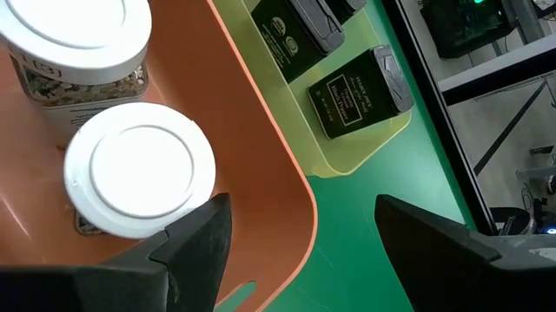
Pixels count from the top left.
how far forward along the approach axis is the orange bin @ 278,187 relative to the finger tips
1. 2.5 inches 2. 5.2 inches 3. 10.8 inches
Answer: 1
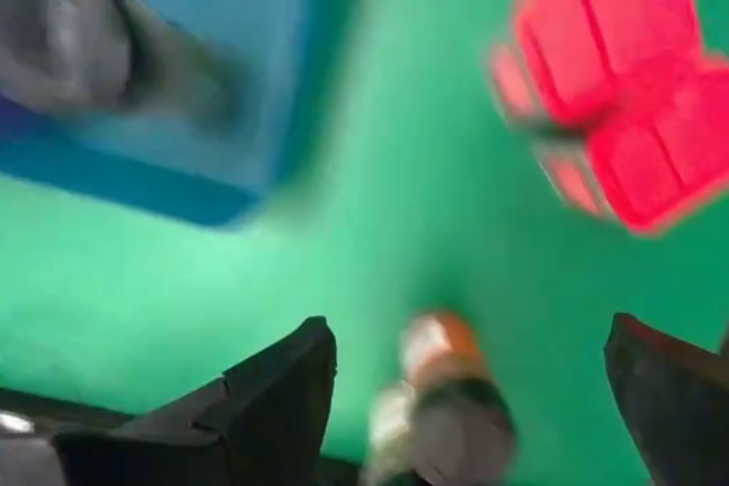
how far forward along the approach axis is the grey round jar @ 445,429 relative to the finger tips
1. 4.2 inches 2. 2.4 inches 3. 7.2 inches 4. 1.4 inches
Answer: 2
